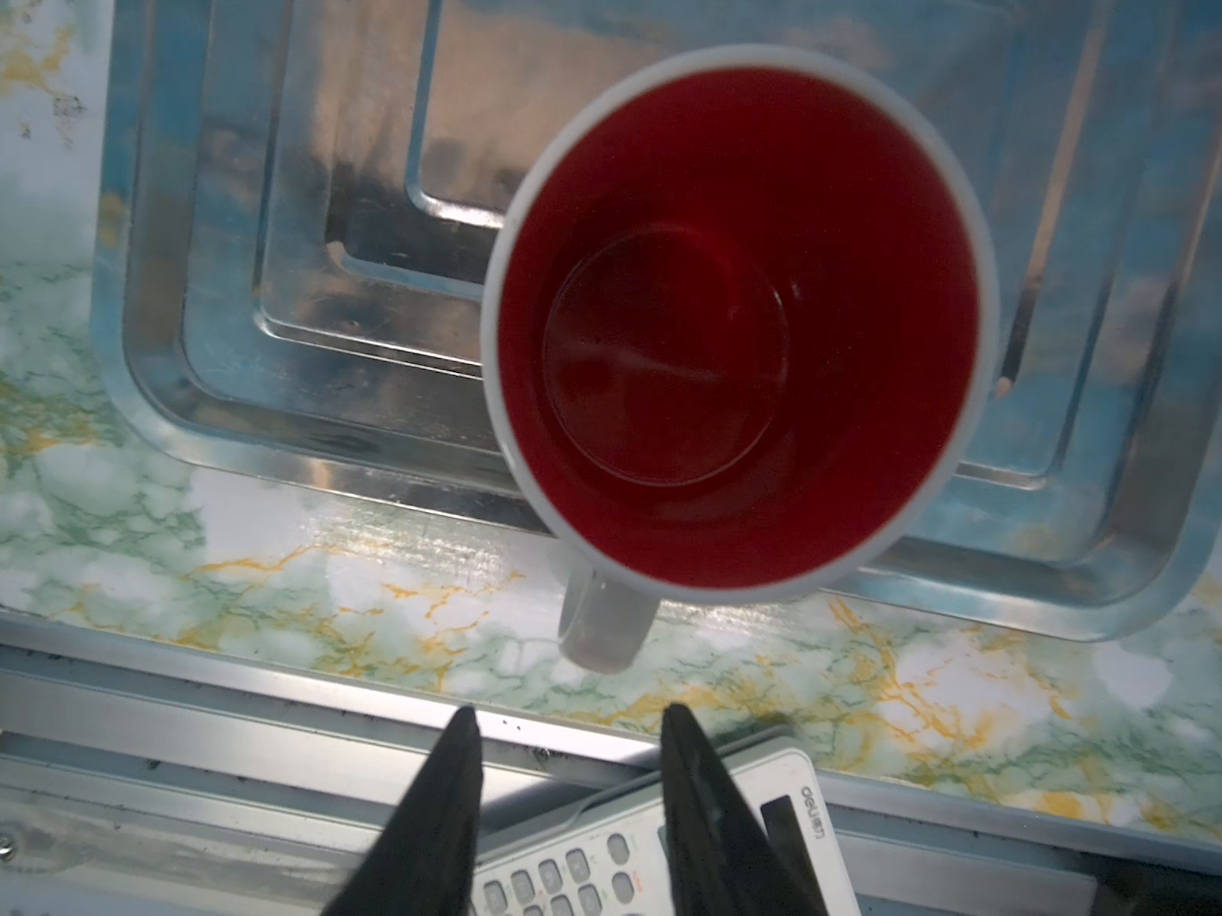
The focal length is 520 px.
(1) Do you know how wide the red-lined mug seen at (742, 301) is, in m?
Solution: Probably around 0.089 m.
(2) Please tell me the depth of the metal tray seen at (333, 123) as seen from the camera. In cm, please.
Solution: 16.8 cm from the camera.
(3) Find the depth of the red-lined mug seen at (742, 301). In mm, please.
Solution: It's roughly 162 mm from the lens.
